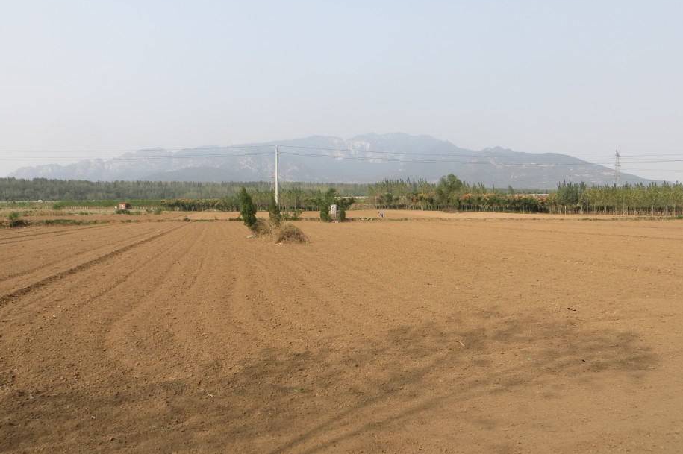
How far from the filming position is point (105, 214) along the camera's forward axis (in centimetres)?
5954

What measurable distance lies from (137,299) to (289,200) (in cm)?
7111

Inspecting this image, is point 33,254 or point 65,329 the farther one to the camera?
point 33,254

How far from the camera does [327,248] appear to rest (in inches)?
767

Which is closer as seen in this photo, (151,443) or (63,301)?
(151,443)

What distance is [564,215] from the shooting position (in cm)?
6913

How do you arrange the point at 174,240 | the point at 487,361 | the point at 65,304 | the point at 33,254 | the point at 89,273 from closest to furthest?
the point at 487,361 < the point at 65,304 < the point at 89,273 < the point at 33,254 < the point at 174,240

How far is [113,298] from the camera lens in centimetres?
901

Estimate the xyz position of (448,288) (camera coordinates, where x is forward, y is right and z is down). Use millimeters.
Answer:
(10593, 2522, 1445)

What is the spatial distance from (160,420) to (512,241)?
21280 mm

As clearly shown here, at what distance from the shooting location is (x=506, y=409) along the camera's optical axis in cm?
441

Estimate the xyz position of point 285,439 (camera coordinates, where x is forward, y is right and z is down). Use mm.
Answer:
(3796, -481, 1823)

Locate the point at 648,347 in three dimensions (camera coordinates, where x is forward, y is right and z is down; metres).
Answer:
(6.37, 4.29, 1.70)

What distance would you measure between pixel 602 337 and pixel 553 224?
38.2m

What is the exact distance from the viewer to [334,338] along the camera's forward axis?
6705 mm

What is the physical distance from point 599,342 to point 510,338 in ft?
3.97

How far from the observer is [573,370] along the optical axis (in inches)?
217

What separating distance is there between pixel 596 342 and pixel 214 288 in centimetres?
757

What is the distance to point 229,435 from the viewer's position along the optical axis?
12.5 ft

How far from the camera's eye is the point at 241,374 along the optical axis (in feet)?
17.2

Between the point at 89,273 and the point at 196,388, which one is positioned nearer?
the point at 196,388

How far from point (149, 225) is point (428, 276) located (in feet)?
107

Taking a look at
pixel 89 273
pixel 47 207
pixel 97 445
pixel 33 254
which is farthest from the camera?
pixel 47 207
